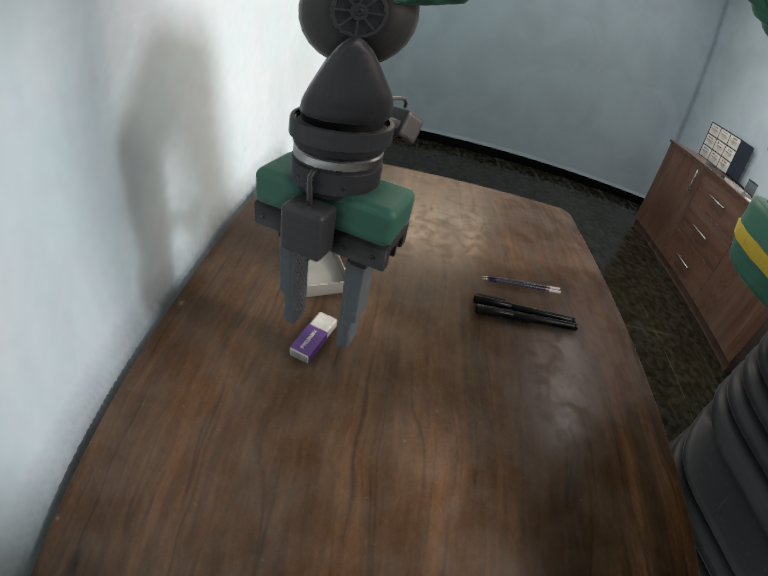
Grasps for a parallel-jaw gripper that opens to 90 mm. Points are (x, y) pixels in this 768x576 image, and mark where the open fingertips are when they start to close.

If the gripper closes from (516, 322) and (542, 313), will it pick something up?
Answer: No

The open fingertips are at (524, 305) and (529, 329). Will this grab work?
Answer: Yes

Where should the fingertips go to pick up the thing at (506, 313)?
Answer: [[523, 303], [525, 330]]

